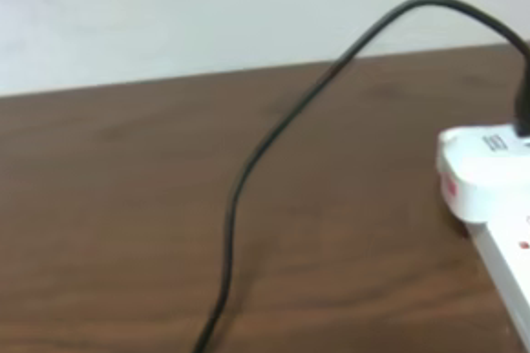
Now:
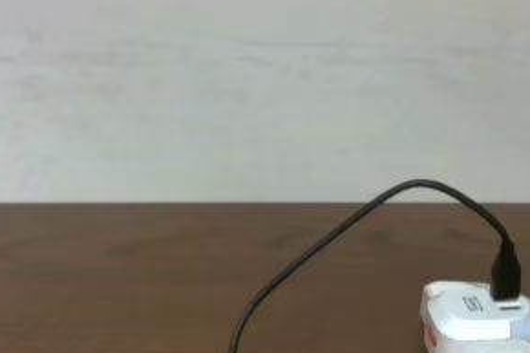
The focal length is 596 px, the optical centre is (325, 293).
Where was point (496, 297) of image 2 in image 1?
[520, 133]
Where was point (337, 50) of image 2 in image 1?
out of view
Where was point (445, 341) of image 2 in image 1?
[465, 188]
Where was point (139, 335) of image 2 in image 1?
[133, 220]
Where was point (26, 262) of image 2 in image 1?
[6, 158]
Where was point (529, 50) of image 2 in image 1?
out of view
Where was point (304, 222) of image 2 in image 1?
[302, 84]
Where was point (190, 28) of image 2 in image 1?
out of view
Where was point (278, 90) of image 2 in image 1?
out of view
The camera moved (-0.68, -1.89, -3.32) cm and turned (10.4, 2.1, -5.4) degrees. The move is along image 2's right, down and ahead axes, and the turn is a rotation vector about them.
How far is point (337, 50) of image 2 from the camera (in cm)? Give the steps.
Match in image 1: out of view, so can't triangulate
Estimated depth ≈ 54.0 cm
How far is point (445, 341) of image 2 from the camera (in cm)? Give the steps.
Match in image 1: (465, 188)
Lens distortion: small
Without the rotation = (465, 188) rotated by (-10.4, -2.1, 5.4) degrees = (444, 310)
Parallax in y = 310 − 341 = -31 px
Pixels from centre = 310 − 293 = 17 px
Depth = (focal length × move down − pixels from centre × move ahead) ÷ parallax = (596 × (-1.89) − 17 × (-3.32)) ÷ (-31) = (-1126.44 − (-56.44)) ÷ (-31) = -1070 ÷ (-31) = 34.5 cm
